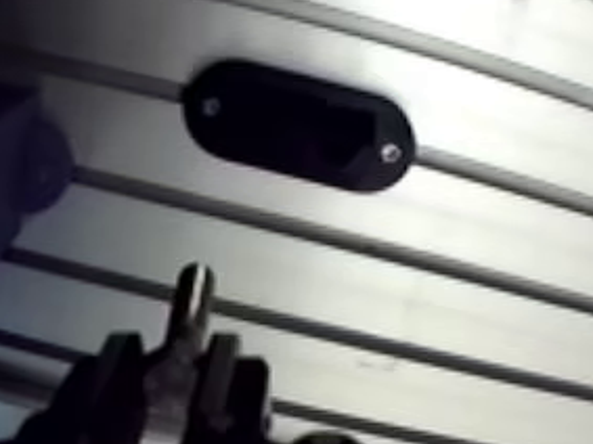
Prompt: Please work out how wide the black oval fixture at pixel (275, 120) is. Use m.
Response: 0.042

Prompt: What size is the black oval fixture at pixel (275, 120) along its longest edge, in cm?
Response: 10.6

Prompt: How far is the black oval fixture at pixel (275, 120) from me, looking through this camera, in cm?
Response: 34.4

